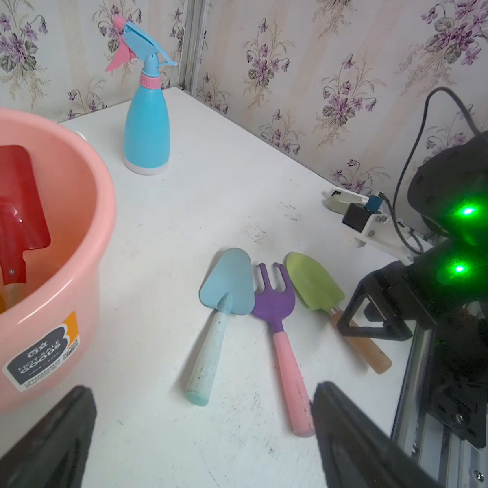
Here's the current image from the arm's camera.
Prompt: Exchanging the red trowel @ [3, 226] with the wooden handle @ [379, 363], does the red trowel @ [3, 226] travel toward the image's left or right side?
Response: right

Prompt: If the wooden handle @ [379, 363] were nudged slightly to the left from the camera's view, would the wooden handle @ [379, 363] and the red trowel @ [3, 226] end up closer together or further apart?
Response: closer together

